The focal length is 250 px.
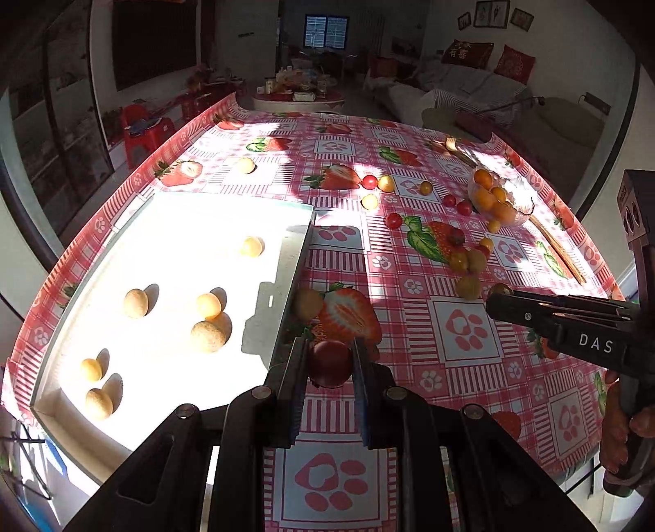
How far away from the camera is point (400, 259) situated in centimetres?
25.7

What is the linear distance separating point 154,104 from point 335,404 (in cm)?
317.1

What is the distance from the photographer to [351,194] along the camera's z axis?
32.6 cm

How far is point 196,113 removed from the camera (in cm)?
223.1

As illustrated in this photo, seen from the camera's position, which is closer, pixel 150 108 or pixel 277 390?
pixel 277 390

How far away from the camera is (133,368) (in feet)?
0.49

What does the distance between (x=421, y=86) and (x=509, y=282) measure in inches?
132.94

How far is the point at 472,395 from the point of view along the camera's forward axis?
0.555 feet

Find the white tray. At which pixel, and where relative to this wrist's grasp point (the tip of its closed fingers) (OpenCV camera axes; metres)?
[171,228], offset (-0.186, -0.095, 0.120)

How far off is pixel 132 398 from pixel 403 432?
194 mm

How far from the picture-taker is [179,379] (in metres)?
0.15

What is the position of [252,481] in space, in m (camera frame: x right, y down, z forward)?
(-0.018, 0.046, 0.042)

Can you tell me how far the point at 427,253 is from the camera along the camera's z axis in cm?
26.7

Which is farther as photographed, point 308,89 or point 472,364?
point 308,89

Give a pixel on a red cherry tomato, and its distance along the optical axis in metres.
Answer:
(329, 364), 0.108 metres

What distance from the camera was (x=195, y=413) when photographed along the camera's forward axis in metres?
0.06

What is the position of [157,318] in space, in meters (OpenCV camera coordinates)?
(-0.149, 0.034, 0.180)

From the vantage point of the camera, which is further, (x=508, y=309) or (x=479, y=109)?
(x=479, y=109)

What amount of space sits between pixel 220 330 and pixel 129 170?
220.9 centimetres
